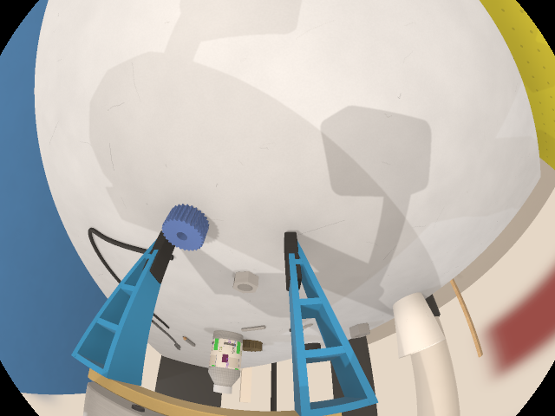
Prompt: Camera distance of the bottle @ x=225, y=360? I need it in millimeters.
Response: 235mm.

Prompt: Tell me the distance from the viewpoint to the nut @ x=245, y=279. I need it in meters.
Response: 0.146m.

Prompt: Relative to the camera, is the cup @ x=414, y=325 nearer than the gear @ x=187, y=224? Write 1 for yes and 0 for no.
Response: 0

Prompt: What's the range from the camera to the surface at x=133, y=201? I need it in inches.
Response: 4.3in.

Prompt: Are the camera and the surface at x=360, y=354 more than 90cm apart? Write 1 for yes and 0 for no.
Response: 1

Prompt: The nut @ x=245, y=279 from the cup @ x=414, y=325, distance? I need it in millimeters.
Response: 210mm.

